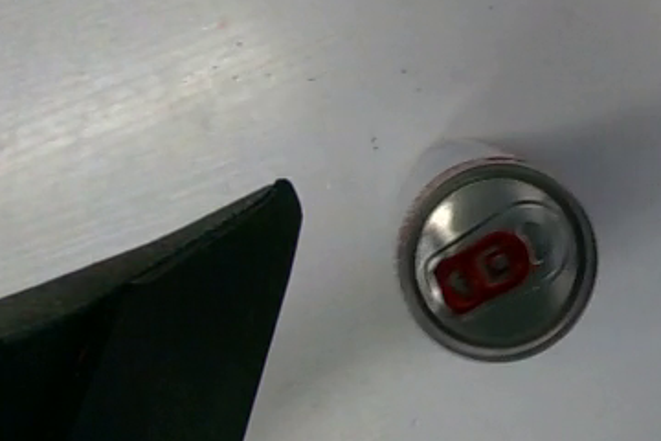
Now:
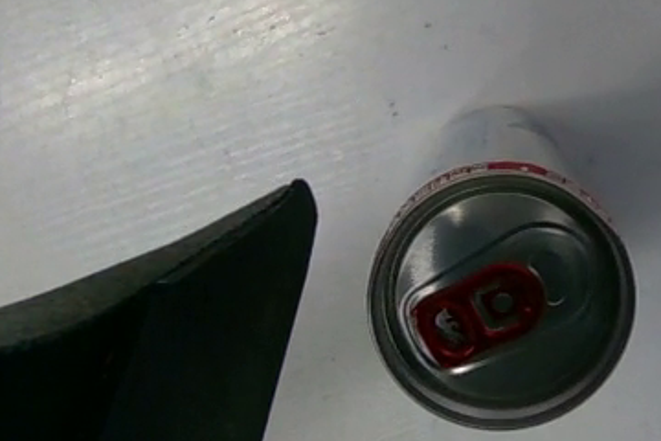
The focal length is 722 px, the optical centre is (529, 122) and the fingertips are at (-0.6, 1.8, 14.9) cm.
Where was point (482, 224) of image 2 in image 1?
[483, 203]
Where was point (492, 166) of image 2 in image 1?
[489, 159]
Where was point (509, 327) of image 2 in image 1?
[505, 281]
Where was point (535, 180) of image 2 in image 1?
[522, 168]
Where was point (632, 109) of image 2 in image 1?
[577, 138]
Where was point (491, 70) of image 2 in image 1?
[458, 109]
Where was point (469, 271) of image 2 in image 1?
[473, 239]
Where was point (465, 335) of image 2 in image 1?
[471, 289]
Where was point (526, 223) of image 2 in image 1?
[515, 201]
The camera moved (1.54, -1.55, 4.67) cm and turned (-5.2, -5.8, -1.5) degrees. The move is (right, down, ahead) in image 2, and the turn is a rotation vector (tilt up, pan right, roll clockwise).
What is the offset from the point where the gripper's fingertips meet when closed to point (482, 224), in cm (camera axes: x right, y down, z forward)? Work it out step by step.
Same point in image 1: (483, 203)
Lens distortion: small
With the camera's turn undone = (483, 203) rotated by (5.2, 5.8, 1.5) degrees = (555, 137)
Parallax in y = 137 - 224 = -87 px
Pixels from centre = 137 - 122 = 15 px
Depth = (focal length * move down - pixels from centre * move ahead) / parallax = (722 * (-1.55) - 15 * 4.67) / (-87) = (-1119.1 - 70.05) / (-87) = -1189.15 / (-87) = 13.7 cm
Right of the camera = (x - centre x) * depth / focal length = (482 - 529) * 13.7 / 722 = -0.9 cm
Down from the camera = (y - centre y) * depth / focal length = (224 - 122) * 13.7 / 722 = 1.9 cm
Offset = (right, down, depth) - fingertips = (-0.9, 1.9, 13.7) - (-0.6, 1.8, 14.9) = (-0.3, 0.1, -1.2) cm
Would closing now pinch that exact spot? yes
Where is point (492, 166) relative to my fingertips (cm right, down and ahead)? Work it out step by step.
Same point in image 1: (489, 159)
Lens distortion: small
With the camera's turn undone = (489, 159) rotated by (5.2, 5.8, 1.5) degrees = (562, 93)
Parallax in y = 93 - 166 = -73 px
Pixels from centre = 93 - 122 = -29 px
Depth = (focal length * move down - pixels from centre * move ahead) / parallax = (722 * (-1.55) - (-29) * 4.67) / (-73) = (-1119.1 - (-135.43)) / (-73) = -983.67 / (-73) = 13.5 cm
Right of the camera = (x - centre x) * depth / focal length = (492 - 529) * 13.5 / 722 = -0.7 cm
Down from the camera = (y - centre y) * depth / focal length = (166 - 122) * 13.5 / 722 = 0.8 cm
Offset = (right, down, depth) - fingertips = (-0.7, 0.8, 13.5) - (-0.6, 1.8, 14.9) = (-0.1, -1.0, -1.4) cm
Would closing now pinch that exact spot? maybe
